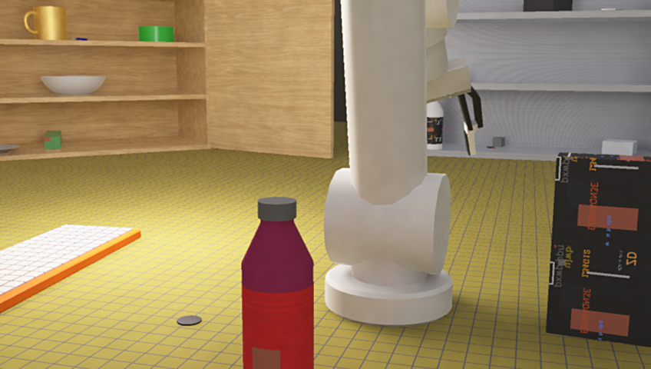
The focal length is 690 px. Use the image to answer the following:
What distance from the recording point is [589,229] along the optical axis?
2.154ft

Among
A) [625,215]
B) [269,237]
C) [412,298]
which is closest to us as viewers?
[269,237]

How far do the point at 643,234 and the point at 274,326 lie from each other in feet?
1.183

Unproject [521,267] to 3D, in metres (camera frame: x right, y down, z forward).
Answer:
(0.259, 0.110, 0.908)

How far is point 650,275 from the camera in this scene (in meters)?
0.643

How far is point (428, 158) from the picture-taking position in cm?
195.3

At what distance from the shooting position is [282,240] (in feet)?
1.696

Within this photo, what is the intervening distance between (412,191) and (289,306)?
0.233 m

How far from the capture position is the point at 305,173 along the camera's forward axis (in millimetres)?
1685

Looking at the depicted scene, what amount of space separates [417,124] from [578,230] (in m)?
0.185

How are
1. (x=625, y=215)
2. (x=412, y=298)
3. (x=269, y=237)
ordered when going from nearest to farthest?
(x=269, y=237) < (x=625, y=215) < (x=412, y=298)

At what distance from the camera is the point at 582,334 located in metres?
0.675

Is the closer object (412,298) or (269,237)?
(269,237)

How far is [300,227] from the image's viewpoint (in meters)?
1.125

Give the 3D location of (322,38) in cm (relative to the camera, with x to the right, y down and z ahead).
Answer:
(-0.7, -39.9, 188.7)

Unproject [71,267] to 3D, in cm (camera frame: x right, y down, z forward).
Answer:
(-31.9, 10.4, 86.7)

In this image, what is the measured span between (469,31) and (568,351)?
5.262 ft

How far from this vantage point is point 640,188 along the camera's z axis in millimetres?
634

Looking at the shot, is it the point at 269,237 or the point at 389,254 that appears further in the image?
the point at 389,254

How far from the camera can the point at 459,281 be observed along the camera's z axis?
849 mm

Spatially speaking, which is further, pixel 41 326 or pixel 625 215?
pixel 41 326

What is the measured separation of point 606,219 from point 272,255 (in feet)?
1.095

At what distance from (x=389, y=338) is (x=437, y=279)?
0.343 ft
